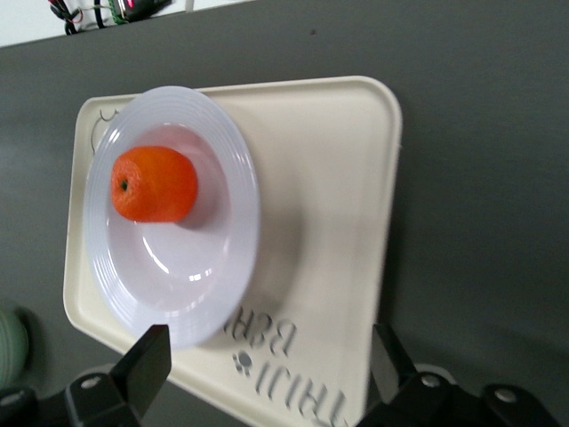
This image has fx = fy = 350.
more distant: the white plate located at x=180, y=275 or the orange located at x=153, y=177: The white plate
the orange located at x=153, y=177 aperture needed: 0.07 m
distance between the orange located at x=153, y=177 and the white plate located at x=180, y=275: 0.11 m
